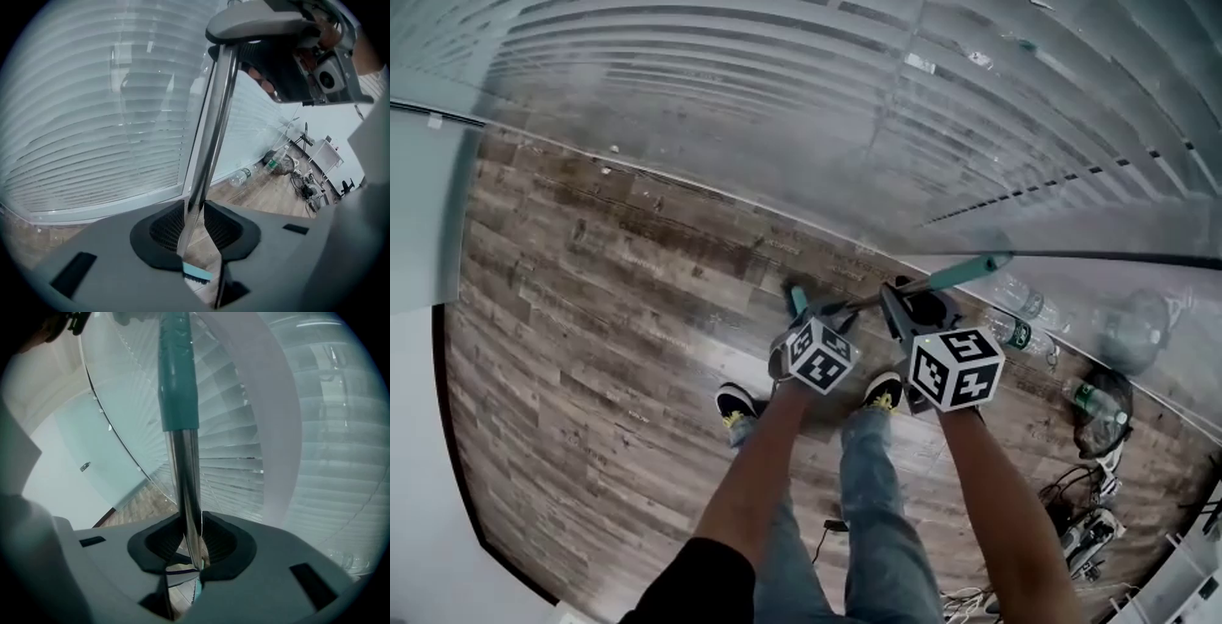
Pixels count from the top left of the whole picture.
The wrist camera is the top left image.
**Work out which of the spot at [159, 138] and the spot at [239, 197] is closer to the camera. Use a full sentence.**
Measured from the camera, the closer of the spot at [159, 138] and the spot at [239, 197] is the spot at [159, 138].

**Is the camera more than 30 in away from the spot at [267, 130]? Answer yes or no.**
no

**How far is it from the spot at [159, 138] over to the spot at [190, 160], in inches? Use a full sentence.**
Measured in 3D, the distance from the spot at [159, 138] to the spot at [190, 160] is 5.7 in.

**I'm trying to tell which is farther from the camera, the spot at [186, 87] or the spot at [190, 160]. Use a full sentence.**
Measured from the camera, the farther of the spot at [186, 87] and the spot at [190, 160] is the spot at [190, 160].

**Estimate how far from the lens the spot at [255, 145] is. [inches] Use a full sentence.**
The spot at [255, 145] has a depth from the camera of 23.2 in.

**What's the camera's distance to the spot at [126, 199], in inches? Use a full sentence.**
Relative to the camera, the spot at [126, 199] sits at a depth of 13.3 in.

**Kindly provide the distance between the spot at [186, 87] and the spot at [239, 197]. [inches] Use a full sentence.**
The actual distance between the spot at [186, 87] and the spot at [239, 197] is close to 25.6 in.

